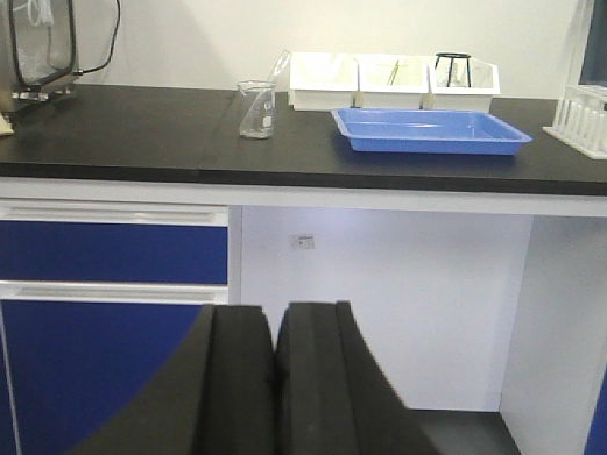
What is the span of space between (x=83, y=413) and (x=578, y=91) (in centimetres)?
110.8

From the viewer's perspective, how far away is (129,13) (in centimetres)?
148.3

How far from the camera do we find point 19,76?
40.72 inches

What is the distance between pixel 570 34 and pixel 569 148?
0.615m

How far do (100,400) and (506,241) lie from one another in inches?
36.41

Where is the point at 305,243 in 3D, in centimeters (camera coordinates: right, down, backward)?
(0.5, 3.8, -133.8)

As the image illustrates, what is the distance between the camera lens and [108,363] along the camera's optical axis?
1.019 metres

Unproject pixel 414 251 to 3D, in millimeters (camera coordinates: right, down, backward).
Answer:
(255, 56, -1354)

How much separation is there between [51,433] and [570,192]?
98.2cm

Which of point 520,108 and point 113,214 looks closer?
point 113,214

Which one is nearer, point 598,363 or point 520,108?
point 598,363

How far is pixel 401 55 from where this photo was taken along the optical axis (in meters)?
1.484

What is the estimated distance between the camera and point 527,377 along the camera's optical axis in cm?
135.4

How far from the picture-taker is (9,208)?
91.1 cm

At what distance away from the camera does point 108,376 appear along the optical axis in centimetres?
102.8

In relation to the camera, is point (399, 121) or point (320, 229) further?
point (320, 229)

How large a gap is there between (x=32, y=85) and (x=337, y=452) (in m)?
1.194

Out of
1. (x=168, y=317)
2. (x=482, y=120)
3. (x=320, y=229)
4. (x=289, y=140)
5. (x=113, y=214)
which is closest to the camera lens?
(x=113, y=214)

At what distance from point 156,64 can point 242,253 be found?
1.963ft

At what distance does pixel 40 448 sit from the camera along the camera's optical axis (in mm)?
1074

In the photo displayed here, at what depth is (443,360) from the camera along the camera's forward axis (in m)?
1.461

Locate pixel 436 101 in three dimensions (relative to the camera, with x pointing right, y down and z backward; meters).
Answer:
(0.301, -0.286, -1.314)

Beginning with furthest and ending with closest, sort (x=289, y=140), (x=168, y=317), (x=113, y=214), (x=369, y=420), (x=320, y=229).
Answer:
(x=320, y=229), (x=289, y=140), (x=168, y=317), (x=113, y=214), (x=369, y=420)
